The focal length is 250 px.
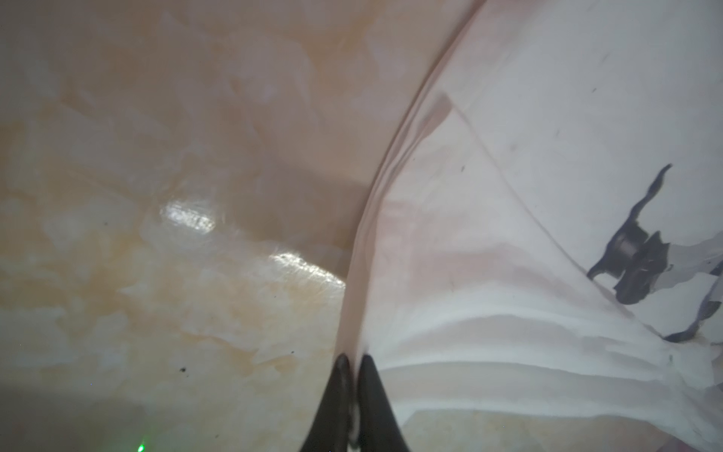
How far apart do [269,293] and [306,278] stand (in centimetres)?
2.0

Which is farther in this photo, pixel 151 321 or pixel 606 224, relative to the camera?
pixel 606 224

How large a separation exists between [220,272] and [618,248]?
26.2 centimetres

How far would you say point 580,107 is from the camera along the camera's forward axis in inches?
5.23

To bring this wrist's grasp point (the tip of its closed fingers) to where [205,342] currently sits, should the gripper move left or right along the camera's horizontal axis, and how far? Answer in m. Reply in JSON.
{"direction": "left", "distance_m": 0.075}

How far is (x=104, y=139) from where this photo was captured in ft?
0.292

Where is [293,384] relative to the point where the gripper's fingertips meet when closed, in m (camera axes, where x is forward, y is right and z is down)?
(0.063, -0.037, 0.041)

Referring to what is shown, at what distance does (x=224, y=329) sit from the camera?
130mm

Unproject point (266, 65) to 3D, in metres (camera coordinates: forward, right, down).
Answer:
(0.094, -0.033, -0.055)

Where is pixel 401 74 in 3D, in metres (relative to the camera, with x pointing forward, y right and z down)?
(0.107, 0.020, -0.060)

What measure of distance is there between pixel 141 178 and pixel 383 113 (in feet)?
0.327

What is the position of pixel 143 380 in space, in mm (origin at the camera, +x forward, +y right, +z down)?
(127, -106, 73)

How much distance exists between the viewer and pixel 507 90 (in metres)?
0.119

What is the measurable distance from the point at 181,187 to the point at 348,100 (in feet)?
0.247

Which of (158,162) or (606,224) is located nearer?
(158,162)

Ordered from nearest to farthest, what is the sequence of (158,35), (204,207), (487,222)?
(158,35) < (204,207) < (487,222)

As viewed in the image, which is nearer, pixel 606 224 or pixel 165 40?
pixel 165 40

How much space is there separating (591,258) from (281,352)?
0.713 feet

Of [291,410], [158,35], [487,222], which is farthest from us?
[291,410]

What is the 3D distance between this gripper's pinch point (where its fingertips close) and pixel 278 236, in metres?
0.063

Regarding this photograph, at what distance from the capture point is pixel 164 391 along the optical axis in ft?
0.437

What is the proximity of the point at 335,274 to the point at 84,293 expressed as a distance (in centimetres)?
10.7

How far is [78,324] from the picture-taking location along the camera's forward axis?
10.9 cm

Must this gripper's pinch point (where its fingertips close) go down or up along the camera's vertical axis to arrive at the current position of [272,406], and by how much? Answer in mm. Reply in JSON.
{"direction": "down", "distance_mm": 56}

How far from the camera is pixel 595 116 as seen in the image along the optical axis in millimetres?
138

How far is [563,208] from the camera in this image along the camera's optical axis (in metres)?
0.154

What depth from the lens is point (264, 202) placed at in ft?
0.367
